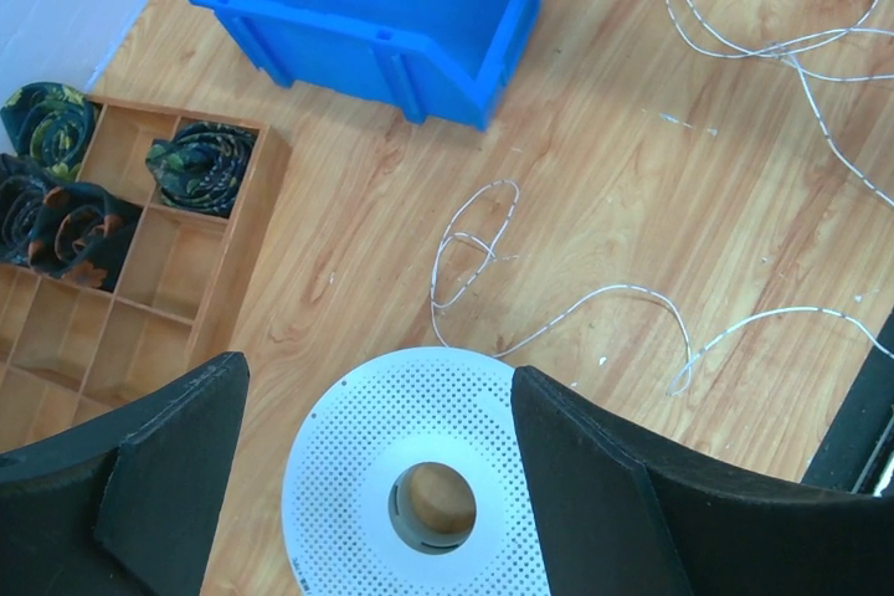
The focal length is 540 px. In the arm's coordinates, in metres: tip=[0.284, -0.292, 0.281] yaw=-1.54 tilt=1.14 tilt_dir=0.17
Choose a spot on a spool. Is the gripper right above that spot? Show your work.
Spool: pixel (412, 412)
Where the gripper would land: (471, 411)
Error right in the picture ≈ -0.037 m
Error up in the picture ≈ -0.002 m
Picture right, in the arm's axes = (cos(yaw), sin(yaw)) = (cos(-1.54), sin(-1.54)) = (0.031, -1.000)
Picture up, in the arm's axes = (-sin(yaw), cos(yaw)) = (1.000, 0.031)
Move = error right × picture right + error up × picture up = -0.037 × (0.031, -1.000) + (-0.002) × (1.000, 0.031) = (-0.003, 0.037) m
Goal = tip + move = (0.284, -0.292) + (-0.003, 0.037) = (0.281, -0.255) m
Distance to move = √((-0.003)² + 0.037²) = 0.037 m
Lined up (within 0.02 m)? 0.037 ≥ 0.02, so no
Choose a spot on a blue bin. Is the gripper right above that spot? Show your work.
Blue bin: pixel (420, 55)
Where the gripper would land: (471, 411)
Error right in the picture ≈ -0.021 m
Error up in the picture ≈ 0.225 m
Picture right, in the arm's axes = (cos(yaw), sin(yaw)) = (cos(-1.54), sin(-1.54)) = (0.031, -1.000)
Picture up, in the arm's axes = (-sin(yaw), cos(yaw)) = (1.000, 0.031)
Move = error right × picture right + error up × picture up = -0.021 × (0.031, -1.000) + 0.225 × (1.000, 0.031) = (0.224, 0.028) m
Goal = tip + move = (0.284, -0.292) + (0.224, 0.028) = (0.508, -0.264) m
Distance to move = √(0.224² + 0.028²) = 0.226 m
Lined up (within 0.02 m)? 0.226 ≥ 0.02, so no
